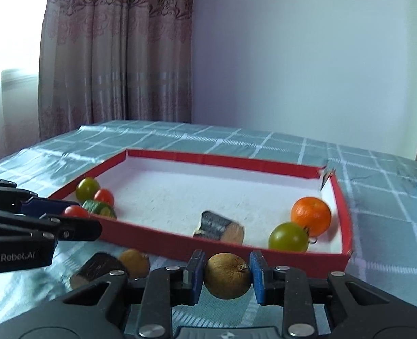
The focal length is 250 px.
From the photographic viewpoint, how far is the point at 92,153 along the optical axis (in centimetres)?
51.1

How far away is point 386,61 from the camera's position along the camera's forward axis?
806 millimetres

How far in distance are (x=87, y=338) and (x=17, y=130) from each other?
1.165 metres

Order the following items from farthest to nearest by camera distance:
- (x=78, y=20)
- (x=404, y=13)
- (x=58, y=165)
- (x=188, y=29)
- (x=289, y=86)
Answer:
1. (x=188, y=29)
2. (x=289, y=86)
3. (x=78, y=20)
4. (x=404, y=13)
5. (x=58, y=165)

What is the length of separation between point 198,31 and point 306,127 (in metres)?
0.822

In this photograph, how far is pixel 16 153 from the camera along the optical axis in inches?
22.08

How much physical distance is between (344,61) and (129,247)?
1.108 meters

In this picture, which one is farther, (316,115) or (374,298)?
(316,115)

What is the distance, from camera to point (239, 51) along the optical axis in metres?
1.228

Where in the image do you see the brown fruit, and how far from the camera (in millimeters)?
[227,275], 119 millimeters

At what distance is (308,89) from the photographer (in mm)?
1070

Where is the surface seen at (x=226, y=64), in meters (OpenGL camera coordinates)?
(0.092, 0.570, -1.290)

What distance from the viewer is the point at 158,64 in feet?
4.269

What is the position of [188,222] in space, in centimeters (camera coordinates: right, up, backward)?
(-2.2, -5.8, -27.5)

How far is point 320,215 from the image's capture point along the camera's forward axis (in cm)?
23.6

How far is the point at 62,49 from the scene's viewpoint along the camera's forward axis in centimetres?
87.9

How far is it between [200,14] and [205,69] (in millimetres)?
348

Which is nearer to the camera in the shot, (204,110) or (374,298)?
(374,298)
